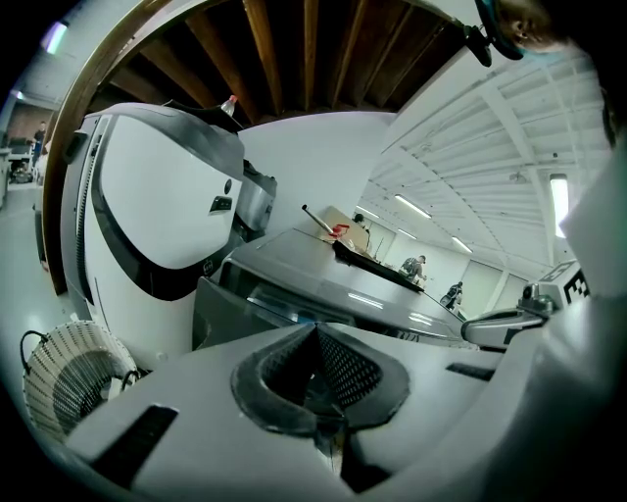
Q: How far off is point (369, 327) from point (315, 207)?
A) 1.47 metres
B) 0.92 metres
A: A
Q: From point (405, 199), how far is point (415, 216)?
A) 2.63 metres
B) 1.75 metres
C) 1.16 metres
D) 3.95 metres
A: C
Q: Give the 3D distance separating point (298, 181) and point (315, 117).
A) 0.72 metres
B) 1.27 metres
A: A
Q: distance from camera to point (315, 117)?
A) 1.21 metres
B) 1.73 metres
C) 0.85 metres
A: A
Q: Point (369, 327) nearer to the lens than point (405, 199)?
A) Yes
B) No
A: A
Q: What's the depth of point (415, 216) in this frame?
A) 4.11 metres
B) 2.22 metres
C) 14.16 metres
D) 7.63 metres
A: A
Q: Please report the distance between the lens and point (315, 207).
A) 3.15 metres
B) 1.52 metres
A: B
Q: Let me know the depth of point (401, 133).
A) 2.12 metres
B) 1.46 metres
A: B
